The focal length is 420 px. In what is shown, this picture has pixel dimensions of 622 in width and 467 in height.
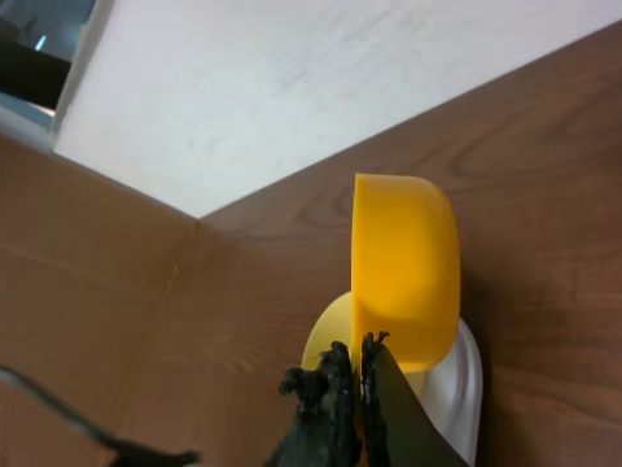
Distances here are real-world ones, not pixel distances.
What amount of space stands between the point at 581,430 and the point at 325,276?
34.5 cm

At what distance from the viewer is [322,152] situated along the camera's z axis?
0.682 metres

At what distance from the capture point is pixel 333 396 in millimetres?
76

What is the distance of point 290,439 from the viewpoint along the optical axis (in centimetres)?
6.4

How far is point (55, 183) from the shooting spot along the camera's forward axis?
3.134 ft

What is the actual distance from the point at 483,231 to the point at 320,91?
29.3 cm

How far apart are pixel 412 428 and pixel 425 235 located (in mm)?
58

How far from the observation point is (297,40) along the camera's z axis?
49.0 centimetres

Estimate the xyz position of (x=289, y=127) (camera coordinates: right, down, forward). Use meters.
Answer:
(-0.031, -0.162, 0.647)

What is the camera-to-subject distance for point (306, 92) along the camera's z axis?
56.6 centimetres

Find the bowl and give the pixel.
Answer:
(322,344)

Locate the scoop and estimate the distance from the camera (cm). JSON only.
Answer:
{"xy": [407, 265], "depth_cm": 10.8}

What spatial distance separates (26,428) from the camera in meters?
0.858

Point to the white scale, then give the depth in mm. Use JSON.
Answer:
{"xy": [465, 382], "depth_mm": 311}

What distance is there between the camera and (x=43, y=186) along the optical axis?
94.2 centimetres

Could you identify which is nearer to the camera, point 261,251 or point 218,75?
point 218,75

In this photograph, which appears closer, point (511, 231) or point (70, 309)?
point (511, 231)

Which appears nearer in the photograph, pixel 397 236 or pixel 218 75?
pixel 397 236

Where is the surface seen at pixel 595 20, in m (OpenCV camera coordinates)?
(0.264, -0.198, 0.366)

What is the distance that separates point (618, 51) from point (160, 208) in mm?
977
